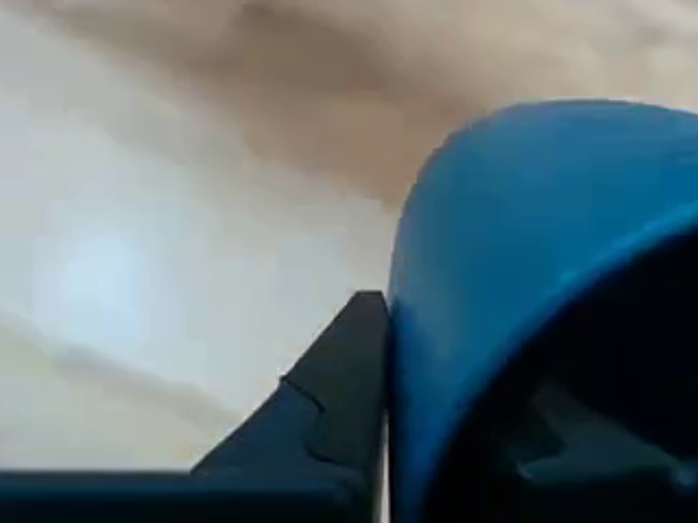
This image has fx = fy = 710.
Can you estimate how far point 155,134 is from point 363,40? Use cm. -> Close to 6.9 centimetres.
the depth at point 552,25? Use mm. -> It's roughly 212 millimetres from the lens.
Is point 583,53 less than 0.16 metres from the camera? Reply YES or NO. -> NO
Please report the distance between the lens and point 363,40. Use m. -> I'd say 0.210 metres.
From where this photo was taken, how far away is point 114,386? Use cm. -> Close to 22.8 centimetres.
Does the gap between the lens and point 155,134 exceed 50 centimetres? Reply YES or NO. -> NO
